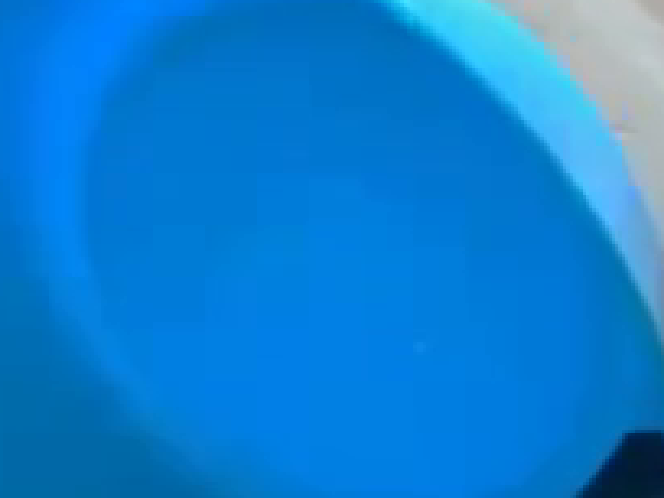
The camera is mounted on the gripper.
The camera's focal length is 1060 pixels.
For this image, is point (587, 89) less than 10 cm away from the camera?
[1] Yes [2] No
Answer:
2
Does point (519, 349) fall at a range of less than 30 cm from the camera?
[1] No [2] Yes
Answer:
2
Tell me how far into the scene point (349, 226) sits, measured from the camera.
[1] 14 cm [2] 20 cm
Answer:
1
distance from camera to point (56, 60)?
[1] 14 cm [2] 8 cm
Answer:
1
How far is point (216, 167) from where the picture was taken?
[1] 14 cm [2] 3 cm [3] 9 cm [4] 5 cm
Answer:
1
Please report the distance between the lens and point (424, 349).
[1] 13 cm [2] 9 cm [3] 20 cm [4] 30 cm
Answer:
1
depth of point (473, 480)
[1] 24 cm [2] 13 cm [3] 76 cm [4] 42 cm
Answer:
2
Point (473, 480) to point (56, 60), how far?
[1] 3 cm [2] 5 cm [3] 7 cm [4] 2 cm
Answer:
3
